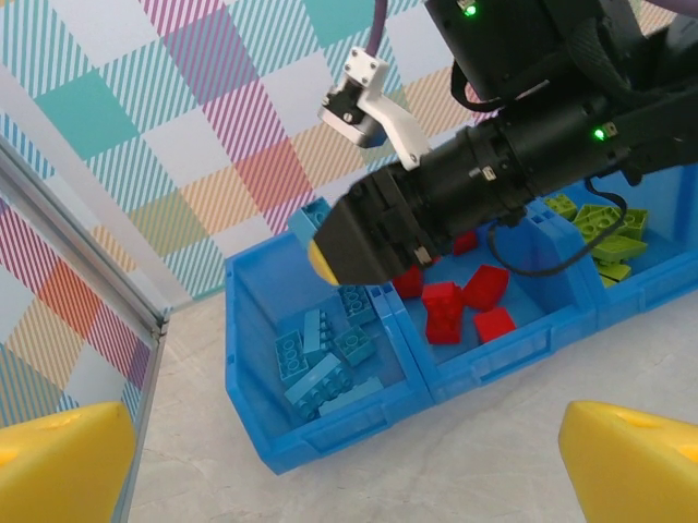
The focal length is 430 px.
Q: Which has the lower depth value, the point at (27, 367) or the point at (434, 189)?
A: point at (434, 189)
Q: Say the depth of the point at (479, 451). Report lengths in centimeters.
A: 35.0
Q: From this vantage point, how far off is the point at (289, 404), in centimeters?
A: 45.1
